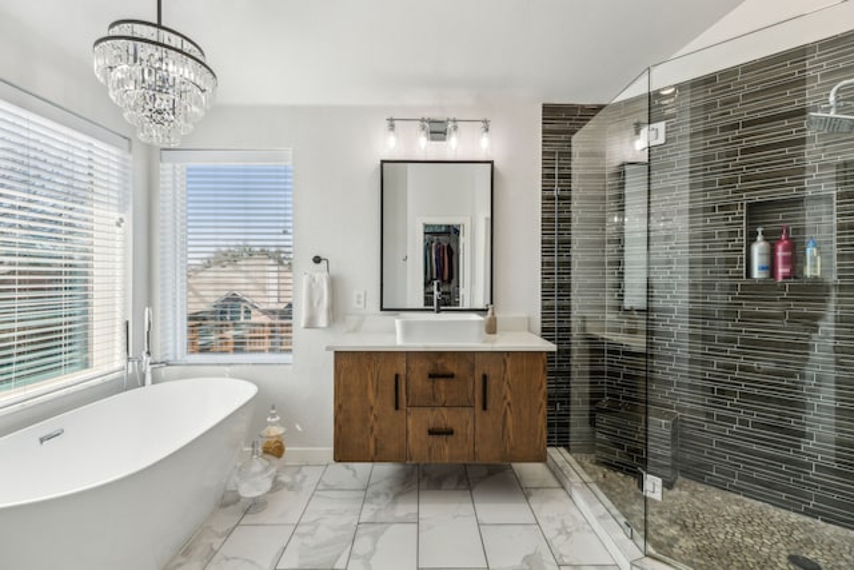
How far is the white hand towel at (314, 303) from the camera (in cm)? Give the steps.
Opposite edges: (317, 271), (317, 328)
True size ≈ 36.2 cm
Apparent size = 328 - 271 = 57 px
Focal length ≈ 410 px
Depth = focal length × true size / apparent size = 410 × 36.2 / 57 = 260.4 cm
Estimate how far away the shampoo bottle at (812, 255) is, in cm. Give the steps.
Opposite edges: (812, 237), (812, 277)
True size ≈ 16.9 cm
Apparent size = 277 - 237 = 40 px
Depth = focal length × true size / apparent size = 410 × 16.9 / 40 = 173.2 cm
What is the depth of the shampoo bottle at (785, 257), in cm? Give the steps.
Opposite edges: (784, 226), (784, 280)
True size ≈ 23.7 cm
Apparent size = 280 - 226 = 54 px
Depth = focal length × true size / apparent size = 410 × 23.7 / 54 = 179.9 cm
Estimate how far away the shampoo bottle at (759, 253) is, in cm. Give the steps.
Opposite edges: (760, 227), (761, 279)
True size ≈ 23.6 cm
Apparent size = √((761 - 760)² + (279 - 227)²) = 52 px
Depth = focal length × true size / apparent size = 410 × 23.6 / 52 = 186.1 cm
